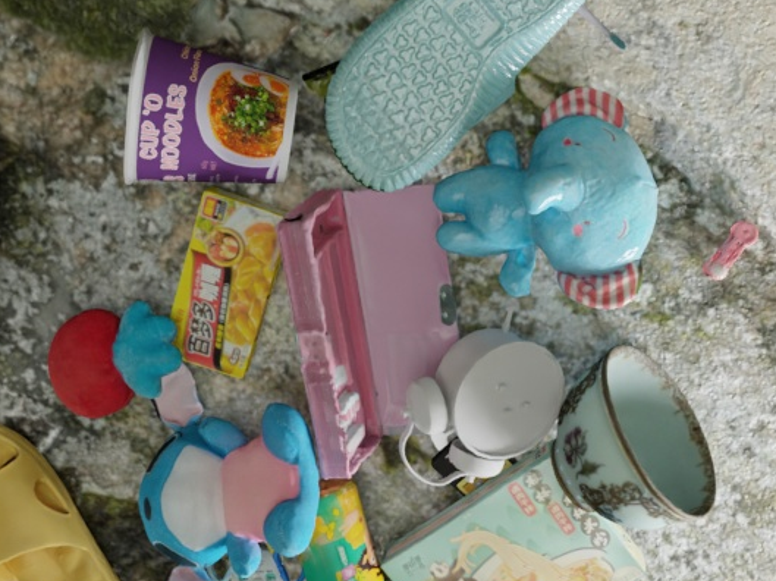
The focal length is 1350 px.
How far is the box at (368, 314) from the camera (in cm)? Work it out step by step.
Endpoints: (307, 197), (356, 474)
Actual size ≈ 23.3 cm
Size in pixels = √((356 − 307)² + (474 − 197)²) = 281 px
Depth = focal length × actual size ÷ size in pixels = 1350 × 23.3 ÷ 281 = 111.9 cm
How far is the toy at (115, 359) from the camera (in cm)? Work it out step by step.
Endpoints: (50, 381), (180, 352)
Actual size ≈ 11.5 cm
Size in pixels = √((180 − 50)² + (381 − 352)²) = 133 px
Depth = focal length × actual size ÷ size in pixels = 1350 × 11.5 ÷ 133 = 116.7 cm
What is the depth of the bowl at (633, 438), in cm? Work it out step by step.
Endpoints: (632, 346), (632, 530)
Actual size ≈ 15.5 cm
Size in pixels = 530 − 346 = 184 px
Depth = focal length × actual size ÷ size in pixels = 1350 × 15.5 ÷ 184 = 113.7 cm
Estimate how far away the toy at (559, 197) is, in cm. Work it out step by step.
Endpoints: (433, 200), (658, 200)
Actual size ≈ 17.9 cm
Size in pixels = 658 − 433 = 225 px
Depth = focal length × actual size ÷ size in pixels = 1350 × 17.9 ÷ 225 = 107.4 cm
